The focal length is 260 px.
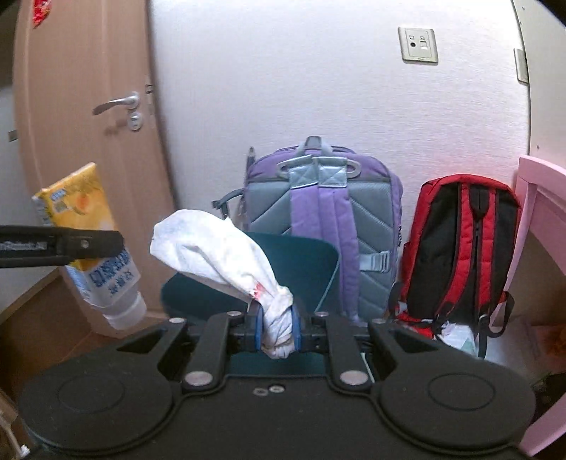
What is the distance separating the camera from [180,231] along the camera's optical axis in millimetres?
151

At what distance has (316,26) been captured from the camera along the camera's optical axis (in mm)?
448

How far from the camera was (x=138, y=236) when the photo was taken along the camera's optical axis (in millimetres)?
781

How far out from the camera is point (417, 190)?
54.8 centimetres

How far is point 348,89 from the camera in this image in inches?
19.86

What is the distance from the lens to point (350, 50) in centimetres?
45.5

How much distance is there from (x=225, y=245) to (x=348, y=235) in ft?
1.10

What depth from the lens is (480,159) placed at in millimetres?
450

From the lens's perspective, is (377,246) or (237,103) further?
(237,103)

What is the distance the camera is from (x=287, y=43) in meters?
0.49

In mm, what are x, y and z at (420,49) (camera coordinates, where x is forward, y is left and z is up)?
(393, -301, 411)

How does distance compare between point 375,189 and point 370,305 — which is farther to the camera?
point 370,305

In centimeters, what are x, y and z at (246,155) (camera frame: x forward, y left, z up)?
(66.8, 9.1, 22.6)

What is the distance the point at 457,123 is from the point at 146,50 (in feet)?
2.67

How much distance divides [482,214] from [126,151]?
0.93 m

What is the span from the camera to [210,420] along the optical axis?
0.04 metres

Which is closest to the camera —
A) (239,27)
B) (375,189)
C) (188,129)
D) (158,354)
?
(158,354)

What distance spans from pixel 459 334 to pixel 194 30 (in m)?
1.05

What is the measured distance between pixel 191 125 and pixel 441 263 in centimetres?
73.5

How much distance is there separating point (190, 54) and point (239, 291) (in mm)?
726

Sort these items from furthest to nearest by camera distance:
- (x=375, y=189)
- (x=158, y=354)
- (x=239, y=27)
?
(x=239, y=27)
(x=375, y=189)
(x=158, y=354)

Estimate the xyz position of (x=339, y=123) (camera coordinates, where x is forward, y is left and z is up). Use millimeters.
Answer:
(550, -134, 268)

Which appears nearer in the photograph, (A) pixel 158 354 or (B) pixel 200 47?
(A) pixel 158 354
